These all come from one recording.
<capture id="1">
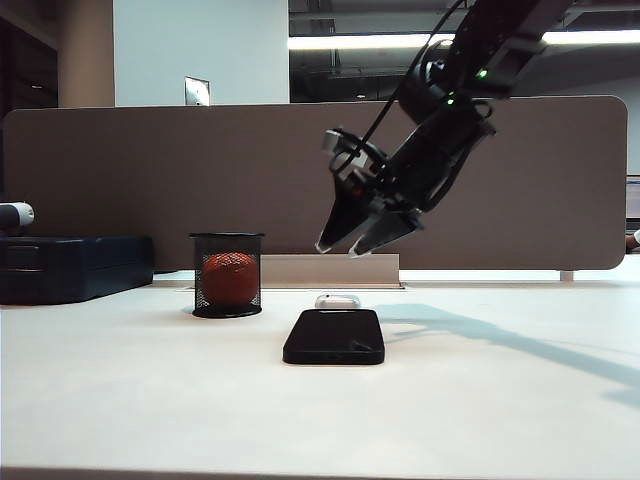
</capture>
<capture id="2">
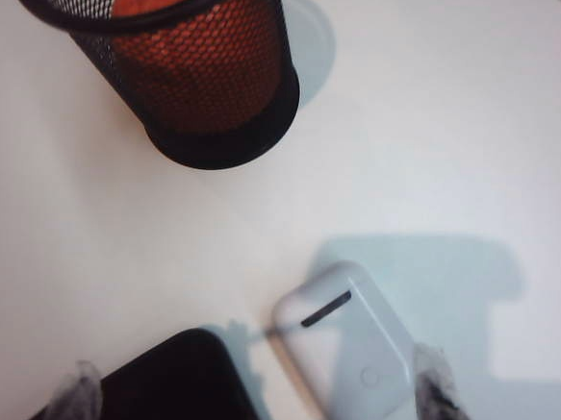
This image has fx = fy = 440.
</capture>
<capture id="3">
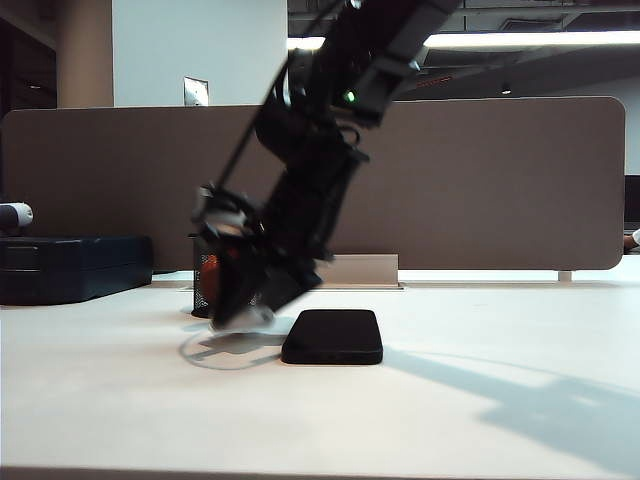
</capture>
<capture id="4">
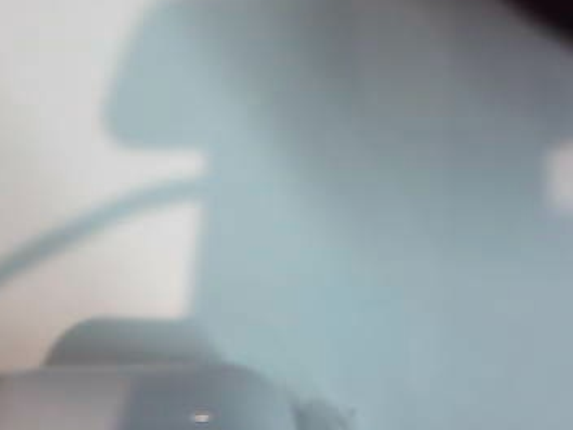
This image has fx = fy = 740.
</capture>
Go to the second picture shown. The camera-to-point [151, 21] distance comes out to 0.13 m.
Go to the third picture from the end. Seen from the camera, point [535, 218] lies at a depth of 0.19 m.
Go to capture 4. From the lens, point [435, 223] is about 0.12 m away.
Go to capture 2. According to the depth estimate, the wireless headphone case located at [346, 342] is 0.16 m from the camera.
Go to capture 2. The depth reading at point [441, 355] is 0.18 m.
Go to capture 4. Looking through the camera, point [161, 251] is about 0.12 m away.
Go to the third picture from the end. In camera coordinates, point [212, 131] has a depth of 0.20 m.
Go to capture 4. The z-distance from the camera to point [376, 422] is 0.12 m.
